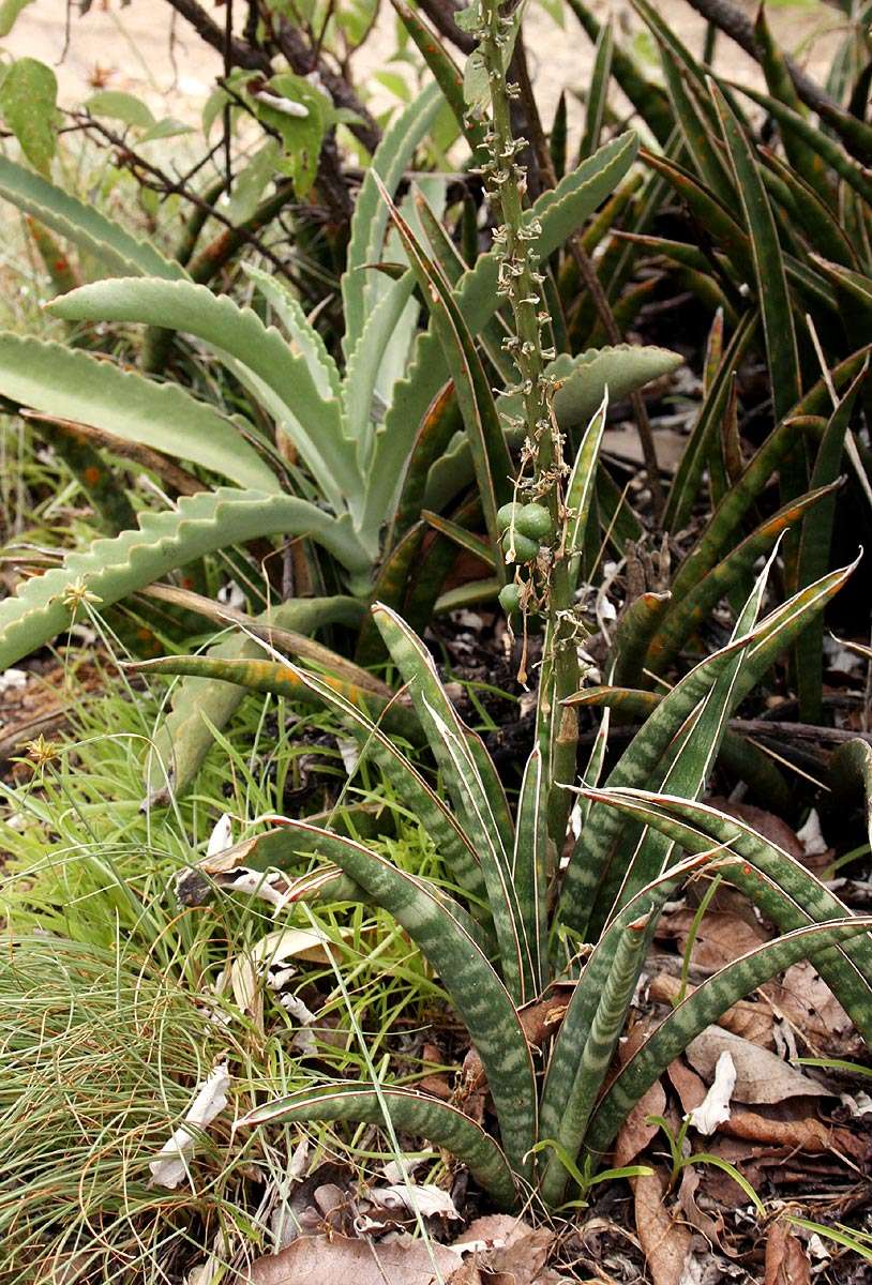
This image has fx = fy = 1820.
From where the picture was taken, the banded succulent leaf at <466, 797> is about 0.869 m away.
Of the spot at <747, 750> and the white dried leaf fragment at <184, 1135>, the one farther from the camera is the spot at <747, 750>.
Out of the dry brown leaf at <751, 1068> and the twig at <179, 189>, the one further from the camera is the twig.
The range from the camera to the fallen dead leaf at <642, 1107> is 0.906 m.
